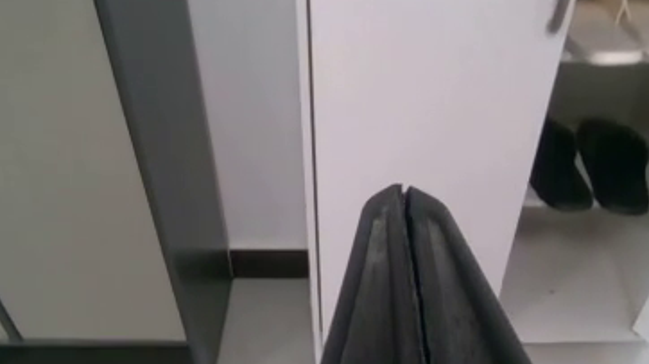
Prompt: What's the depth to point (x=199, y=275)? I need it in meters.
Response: Roughly 0.859 meters.

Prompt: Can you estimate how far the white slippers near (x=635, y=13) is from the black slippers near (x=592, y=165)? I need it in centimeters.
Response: Roughly 21.7 centimeters.

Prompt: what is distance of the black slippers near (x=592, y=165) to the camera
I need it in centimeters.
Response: Roughly 80.6 centimeters.

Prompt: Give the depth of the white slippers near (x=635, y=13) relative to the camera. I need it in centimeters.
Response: Roughly 67.0 centimeters.

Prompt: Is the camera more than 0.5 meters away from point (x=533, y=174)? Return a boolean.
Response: True

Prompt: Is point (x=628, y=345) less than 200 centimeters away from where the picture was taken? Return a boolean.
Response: True

